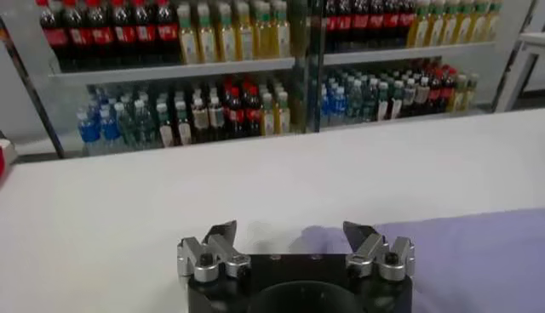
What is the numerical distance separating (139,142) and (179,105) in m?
0.23

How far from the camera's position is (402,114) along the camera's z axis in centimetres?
138.2

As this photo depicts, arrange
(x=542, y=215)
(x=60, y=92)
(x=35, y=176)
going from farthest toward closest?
(x=60, y=92) → (x=35, y=176) → (x=542, y=215)

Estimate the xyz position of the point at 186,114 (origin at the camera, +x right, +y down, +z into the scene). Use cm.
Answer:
(-35.7, -19.2, 115.8)

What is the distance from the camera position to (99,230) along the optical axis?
0.27 m

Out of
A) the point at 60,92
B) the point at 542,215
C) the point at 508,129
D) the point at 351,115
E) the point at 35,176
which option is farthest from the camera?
the point at 351,115

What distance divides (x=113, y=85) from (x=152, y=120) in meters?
0.33

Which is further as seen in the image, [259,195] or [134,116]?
[134,116]

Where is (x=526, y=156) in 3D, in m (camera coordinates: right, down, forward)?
(0.336, -0.006, 0.368)

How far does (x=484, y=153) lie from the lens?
37.3cm

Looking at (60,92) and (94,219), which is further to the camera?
(60,92)

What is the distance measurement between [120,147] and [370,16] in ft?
3.79

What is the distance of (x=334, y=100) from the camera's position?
1.26 metres

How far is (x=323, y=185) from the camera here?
32.0cm

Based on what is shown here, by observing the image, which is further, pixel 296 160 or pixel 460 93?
pixel 460 93

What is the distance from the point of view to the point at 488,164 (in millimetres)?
352

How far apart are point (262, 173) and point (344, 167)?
10.2 centimetres

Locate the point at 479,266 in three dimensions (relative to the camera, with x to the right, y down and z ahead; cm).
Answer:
(17.0, 8.7, 22.9)

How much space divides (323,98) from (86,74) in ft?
3.01

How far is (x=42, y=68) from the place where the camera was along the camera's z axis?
3.091ft

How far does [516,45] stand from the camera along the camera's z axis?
120.9cm

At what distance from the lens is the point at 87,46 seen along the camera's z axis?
963mm

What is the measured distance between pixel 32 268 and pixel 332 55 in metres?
1.16
